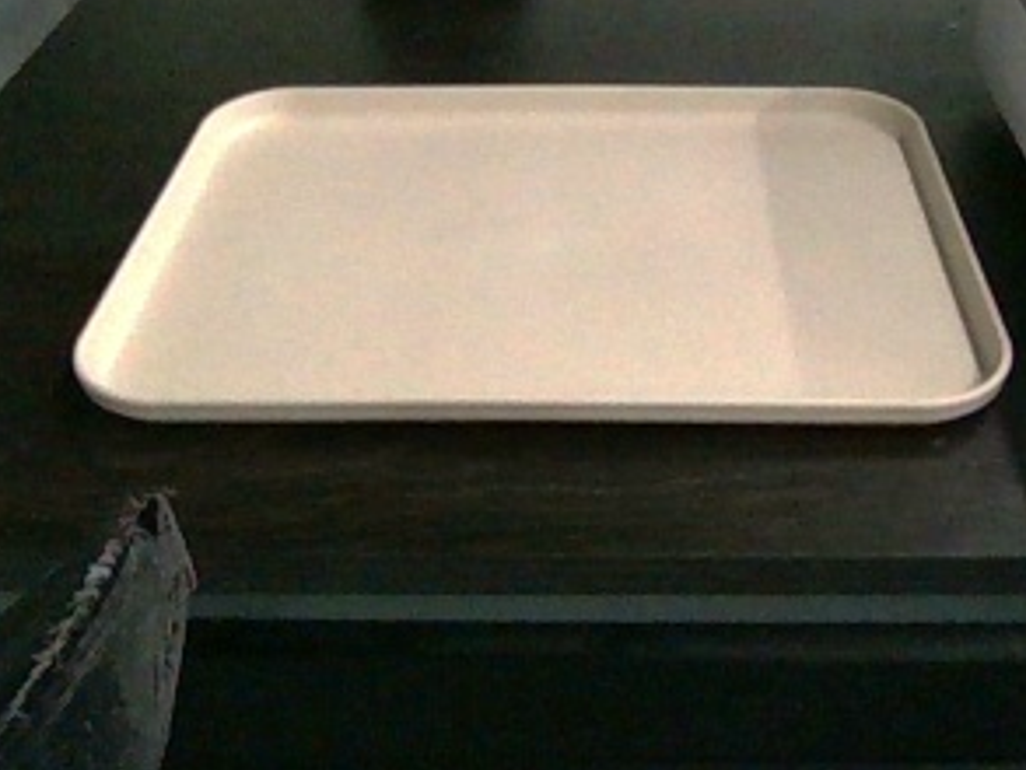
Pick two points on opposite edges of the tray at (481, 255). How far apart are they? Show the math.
Real span ≈ 30.0 cm
Endpoints: (127, 255), (971, 255)
Span in the image = 971 − 127 = 844 px
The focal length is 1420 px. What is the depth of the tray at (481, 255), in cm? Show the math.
Depth = focal length × real span / span in the image = 1420 × 30.0 / 844 = 50.5 cm
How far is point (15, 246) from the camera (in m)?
0.533
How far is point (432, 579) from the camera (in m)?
0.398
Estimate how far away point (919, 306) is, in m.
0.490
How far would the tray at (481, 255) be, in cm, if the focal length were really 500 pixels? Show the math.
Depth = focal length × real span / span in the image = 500 × 30.0 / 844 = 17.8 cm
